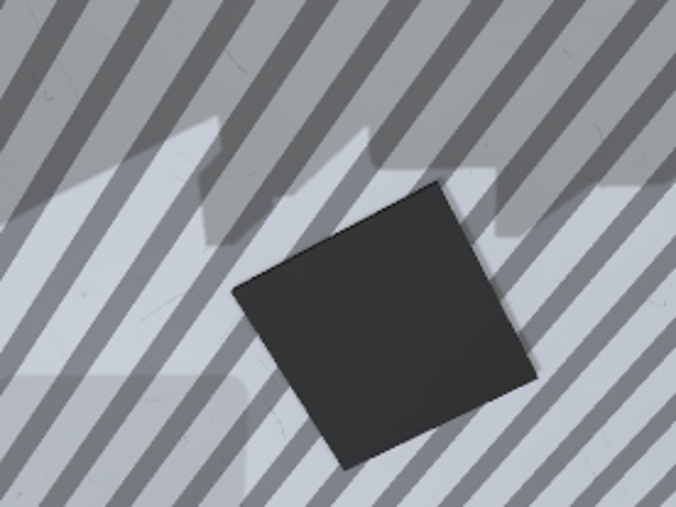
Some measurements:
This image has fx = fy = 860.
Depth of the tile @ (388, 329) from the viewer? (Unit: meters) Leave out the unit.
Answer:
0.227
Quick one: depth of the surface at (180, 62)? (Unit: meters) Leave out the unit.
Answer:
0.215
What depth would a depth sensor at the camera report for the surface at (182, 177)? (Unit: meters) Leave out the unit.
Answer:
0.222
